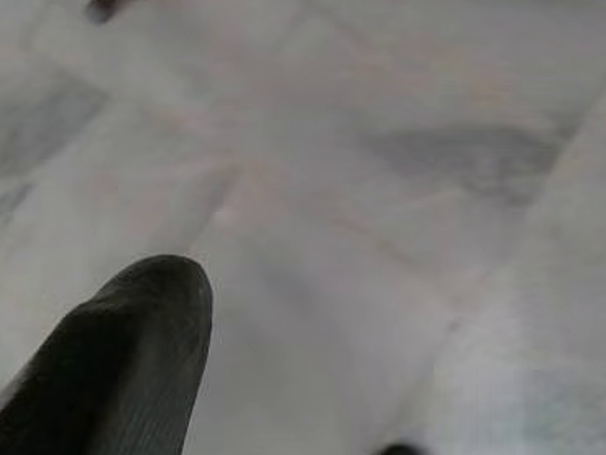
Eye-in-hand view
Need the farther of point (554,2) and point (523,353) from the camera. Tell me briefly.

Point (554,2).

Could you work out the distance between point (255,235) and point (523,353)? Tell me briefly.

Looks like 292 mm.

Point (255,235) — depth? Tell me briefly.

Estimated at 700 mm.

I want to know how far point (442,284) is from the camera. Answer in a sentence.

It's 650 mm away.

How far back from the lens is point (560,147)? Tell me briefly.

669 mm, roughly.

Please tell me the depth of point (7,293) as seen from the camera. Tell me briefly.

737 mm or so.

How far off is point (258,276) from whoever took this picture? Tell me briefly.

Depth: 685 mm.

